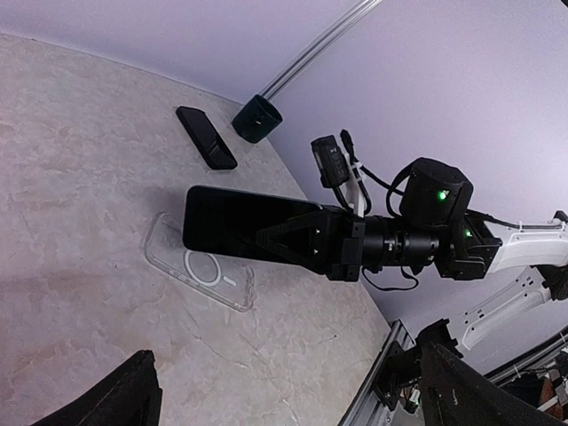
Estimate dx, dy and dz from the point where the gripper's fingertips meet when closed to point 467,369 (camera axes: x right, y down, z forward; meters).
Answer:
(0.050, -0.007, -0.024)

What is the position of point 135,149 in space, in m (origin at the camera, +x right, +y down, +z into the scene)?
(-0.209, -0.090, 0.399)

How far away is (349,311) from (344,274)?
1.029ft

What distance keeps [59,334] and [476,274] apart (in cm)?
41.6

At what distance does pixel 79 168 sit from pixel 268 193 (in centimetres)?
38.5

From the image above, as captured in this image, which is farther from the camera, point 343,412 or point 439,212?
point 343,412

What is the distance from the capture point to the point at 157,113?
496mm

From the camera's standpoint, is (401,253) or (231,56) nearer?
(401,253)

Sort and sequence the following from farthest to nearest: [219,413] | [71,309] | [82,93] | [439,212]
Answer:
[82,93]
[439,212]
[219,413]
[71,309]

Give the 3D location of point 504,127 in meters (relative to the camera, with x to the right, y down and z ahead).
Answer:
(0.522, -0.205, 0.600)

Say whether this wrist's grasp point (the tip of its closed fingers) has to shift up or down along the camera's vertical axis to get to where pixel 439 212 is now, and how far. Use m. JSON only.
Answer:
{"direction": "up", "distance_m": 0.052}

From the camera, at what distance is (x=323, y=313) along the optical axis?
1.680 feet

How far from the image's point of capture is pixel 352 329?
550 millimetres

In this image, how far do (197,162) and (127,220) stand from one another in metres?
0.205

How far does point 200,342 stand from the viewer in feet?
0.987

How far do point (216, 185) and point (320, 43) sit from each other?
1.860 ft

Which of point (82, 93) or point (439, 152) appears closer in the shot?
point (82, 93)

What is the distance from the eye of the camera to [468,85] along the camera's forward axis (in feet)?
2.083

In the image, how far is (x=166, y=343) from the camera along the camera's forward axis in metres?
0.269

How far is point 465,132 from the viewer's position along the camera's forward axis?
650 mm

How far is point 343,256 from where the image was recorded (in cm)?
29.5

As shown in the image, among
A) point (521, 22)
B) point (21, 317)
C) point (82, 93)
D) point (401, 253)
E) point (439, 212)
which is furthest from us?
point (521, 22)

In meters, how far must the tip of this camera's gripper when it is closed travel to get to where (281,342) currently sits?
0.321

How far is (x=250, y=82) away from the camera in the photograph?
0.822 m

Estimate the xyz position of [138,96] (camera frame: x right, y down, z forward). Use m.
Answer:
(-0.253, -0.204, 0.479)

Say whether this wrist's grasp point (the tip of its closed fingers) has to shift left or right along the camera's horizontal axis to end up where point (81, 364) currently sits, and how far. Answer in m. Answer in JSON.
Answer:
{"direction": "left", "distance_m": 0.164}

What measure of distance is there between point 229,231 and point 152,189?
0.450 ft
